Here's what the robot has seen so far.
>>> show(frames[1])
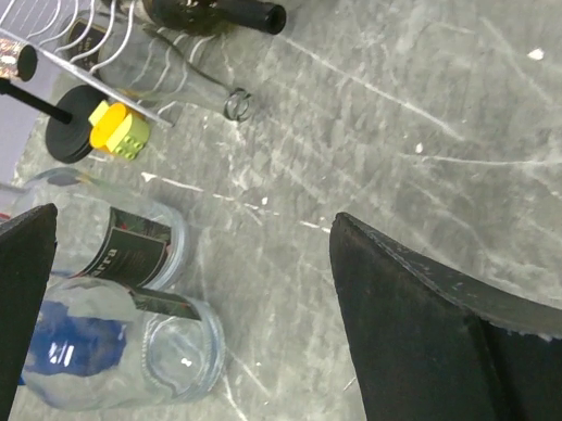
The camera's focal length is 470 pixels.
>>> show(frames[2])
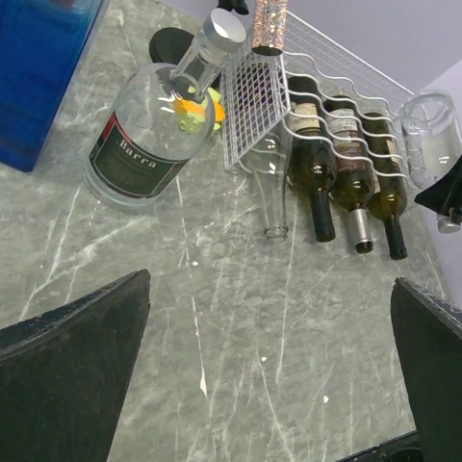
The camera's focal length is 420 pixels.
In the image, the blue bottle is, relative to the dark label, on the left.
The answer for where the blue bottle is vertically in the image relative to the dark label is up.
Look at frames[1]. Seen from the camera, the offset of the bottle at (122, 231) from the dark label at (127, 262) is 0.1 in left, 1.2 in up and 0.5 in back.
